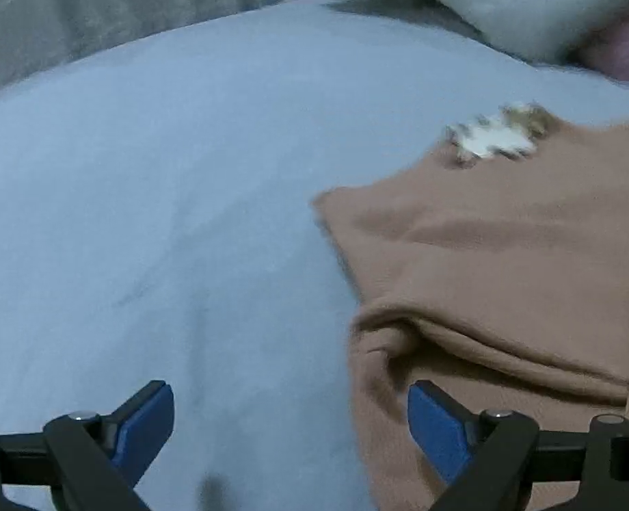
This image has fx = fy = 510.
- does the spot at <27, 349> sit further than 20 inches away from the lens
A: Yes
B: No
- B
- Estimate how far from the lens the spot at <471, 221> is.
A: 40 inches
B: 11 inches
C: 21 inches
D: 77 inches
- B
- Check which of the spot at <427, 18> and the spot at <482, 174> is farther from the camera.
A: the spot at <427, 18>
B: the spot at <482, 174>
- A
